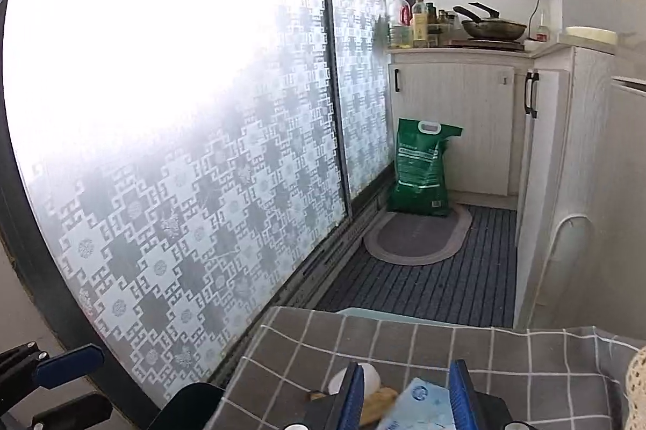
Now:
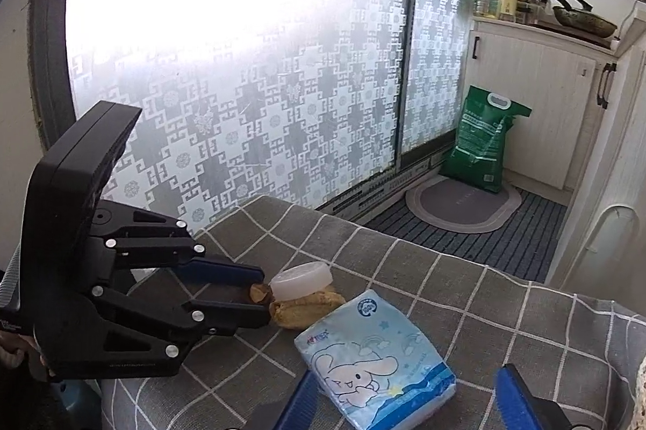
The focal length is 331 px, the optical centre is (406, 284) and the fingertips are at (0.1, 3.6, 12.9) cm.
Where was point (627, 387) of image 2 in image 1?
[619, 388]
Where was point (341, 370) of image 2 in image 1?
out of view
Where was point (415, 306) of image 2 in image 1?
[449, 377]
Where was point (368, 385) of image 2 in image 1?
out of view
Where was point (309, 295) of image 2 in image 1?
[369, 397]
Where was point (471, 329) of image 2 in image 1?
[497, 383]
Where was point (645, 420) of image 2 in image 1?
[638, 411]
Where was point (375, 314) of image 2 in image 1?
[427, 396]
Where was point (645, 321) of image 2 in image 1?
[622, 341]
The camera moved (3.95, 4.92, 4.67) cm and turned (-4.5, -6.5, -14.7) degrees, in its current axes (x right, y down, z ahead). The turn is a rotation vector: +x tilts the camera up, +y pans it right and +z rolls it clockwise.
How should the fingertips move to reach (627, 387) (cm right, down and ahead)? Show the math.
In image 1: (619, 388)
Lens distortion: too large to triangulate
Depth by eye ~ 14.7 cm
Right of the camera ~ 12.3 cm
Down from the camera ~ 5.7 cm
Offset = (right, down, depth) - fingertips = (12.3, 5.7, 14.7) - (0.1, 3.6, 12.9) = (12.2, 2.1, 1.8) cm
If I closed now, would that point be between the fingertips? no
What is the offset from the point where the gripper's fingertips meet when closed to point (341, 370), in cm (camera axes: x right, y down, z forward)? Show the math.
In image 1: out of view, so can't triangulate
Depth by eye ~ 15.8 cm
Right of the camera ~ -3.2 cm
Down from the camera ~ 4.3 cm
Offset = (right, down, depth) - fingertips = (-3.2, 4.3, 15.8) - (0.1, 3.6, 12.9) = (-3.3, 0.7, 2.9) cm
If I closed now, would that point be between the fingertips? no
